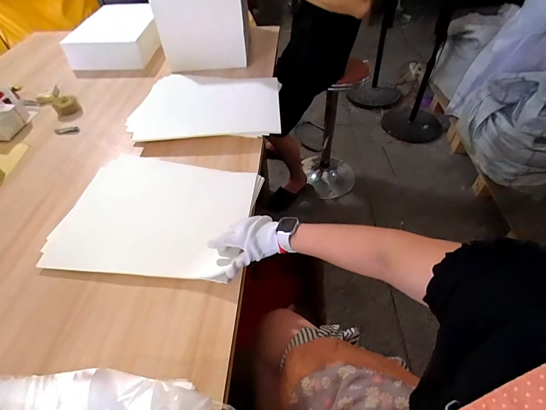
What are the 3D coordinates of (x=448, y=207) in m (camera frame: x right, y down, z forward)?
(1.043, 0.013, 1.813)

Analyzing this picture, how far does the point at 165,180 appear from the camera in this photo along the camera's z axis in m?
0.764

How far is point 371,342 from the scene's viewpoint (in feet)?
4.558

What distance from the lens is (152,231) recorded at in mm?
675

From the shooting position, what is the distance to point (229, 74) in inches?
49.55

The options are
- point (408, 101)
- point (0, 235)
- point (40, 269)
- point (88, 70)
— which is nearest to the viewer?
point (40, 269)

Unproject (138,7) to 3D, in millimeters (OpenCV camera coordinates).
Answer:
(-567, -833, 1292)

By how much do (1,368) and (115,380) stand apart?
9.36 inches

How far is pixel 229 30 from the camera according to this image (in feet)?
3.643

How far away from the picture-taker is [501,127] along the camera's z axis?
1.530 metres

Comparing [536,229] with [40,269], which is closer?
[40,269]

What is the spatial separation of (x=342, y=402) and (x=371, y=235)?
279mm

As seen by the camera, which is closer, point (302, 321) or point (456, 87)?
point (302, 321)

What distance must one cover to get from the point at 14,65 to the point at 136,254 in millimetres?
1360

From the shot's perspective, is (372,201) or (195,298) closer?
(195,298)

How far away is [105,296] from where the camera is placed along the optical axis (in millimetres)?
592

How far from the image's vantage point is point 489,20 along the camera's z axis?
2.131m

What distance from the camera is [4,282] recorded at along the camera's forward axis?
63.4 centimetres

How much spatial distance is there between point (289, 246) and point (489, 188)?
5.602 ft

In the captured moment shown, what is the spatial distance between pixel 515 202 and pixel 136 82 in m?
2.025

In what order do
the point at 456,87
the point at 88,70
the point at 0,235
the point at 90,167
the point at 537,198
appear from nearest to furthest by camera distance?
1. the point at 0,235
2. the point at 90,167
3. the point at 88,70
4. the point at 537,198
5. the point at 456,87

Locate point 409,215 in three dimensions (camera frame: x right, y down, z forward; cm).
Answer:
(80.8, 6.1, 180.4)

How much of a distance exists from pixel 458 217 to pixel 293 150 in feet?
3.354
